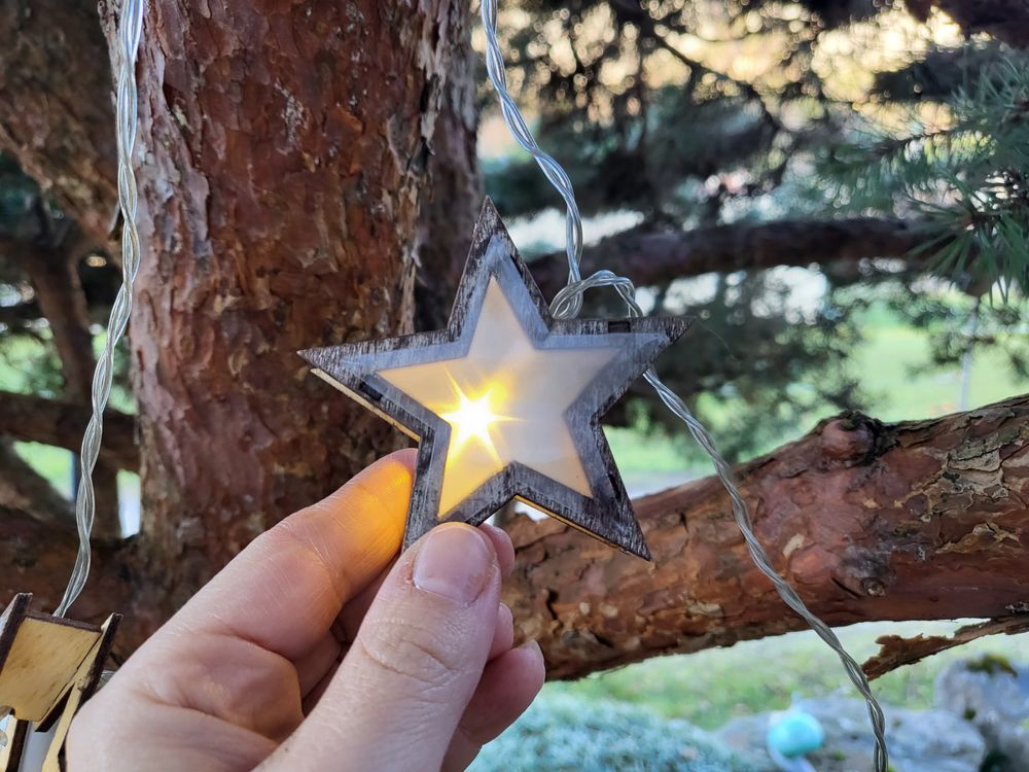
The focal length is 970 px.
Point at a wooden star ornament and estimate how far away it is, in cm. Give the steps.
Location: (507, 398)
Endpoints: (310, 349), (649, 553)
Span in the image = sqrt((649 - 310)^2 + (553 - 349)^2) = 396 px
Real span ≈ 7.2 cm
Distance from the camera = focal length * real span / span in the image = 970 * 7.2 / 396 = 17.6 cm
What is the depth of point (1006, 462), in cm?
19.3
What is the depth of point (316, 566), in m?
0.194
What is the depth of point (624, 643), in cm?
24.9
